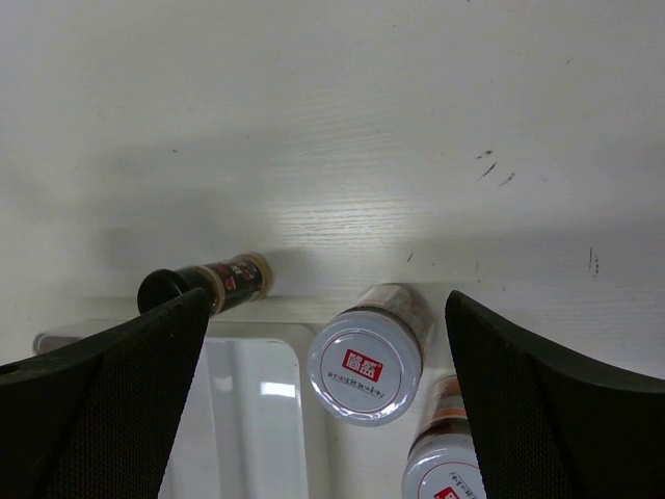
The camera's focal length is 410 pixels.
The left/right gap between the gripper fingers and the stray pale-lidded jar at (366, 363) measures 2 centimeters right.
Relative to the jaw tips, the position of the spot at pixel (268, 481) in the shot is lower.
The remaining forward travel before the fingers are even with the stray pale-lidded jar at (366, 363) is 1 centimeter.
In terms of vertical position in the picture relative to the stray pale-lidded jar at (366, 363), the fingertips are further up.
